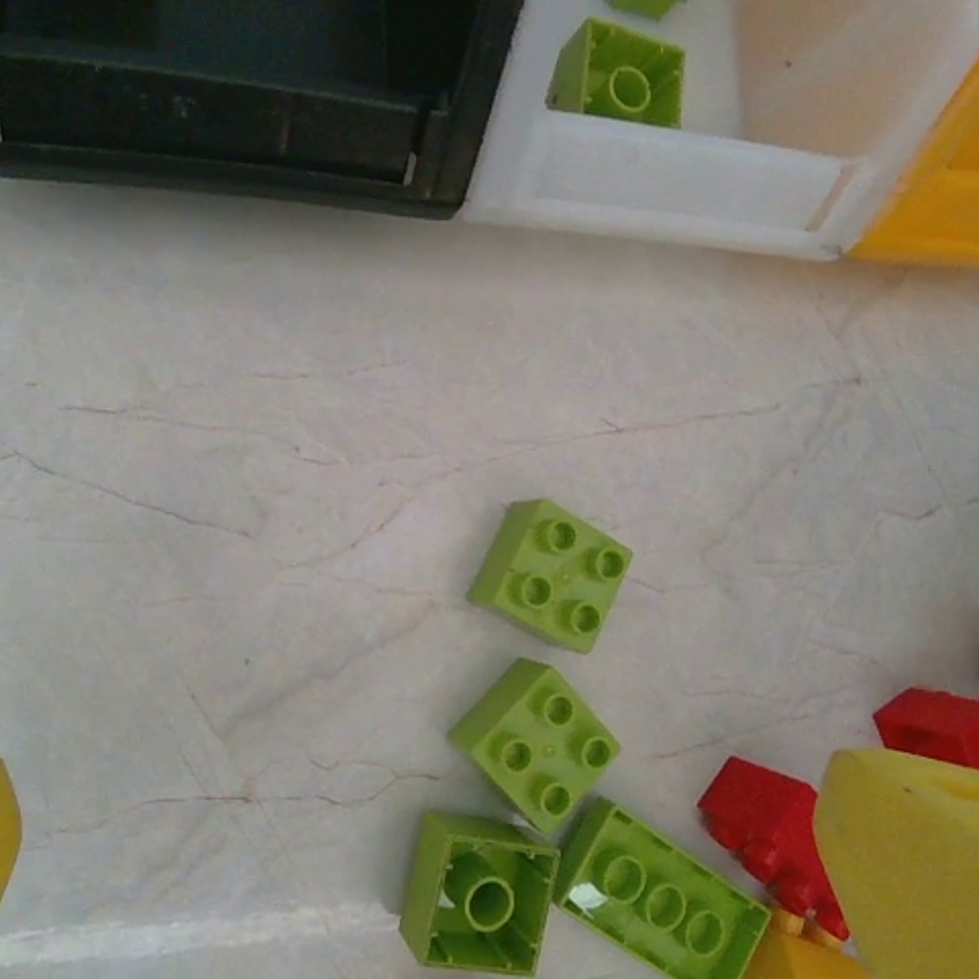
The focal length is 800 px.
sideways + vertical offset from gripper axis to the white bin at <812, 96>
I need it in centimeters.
right by 11.5 / up by 7.5

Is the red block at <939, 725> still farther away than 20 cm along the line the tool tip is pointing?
no

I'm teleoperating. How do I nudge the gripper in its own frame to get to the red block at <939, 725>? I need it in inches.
right by 6.5 / down by 4.0 / forward by 4.8

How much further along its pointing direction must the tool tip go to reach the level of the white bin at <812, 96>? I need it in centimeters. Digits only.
18.5

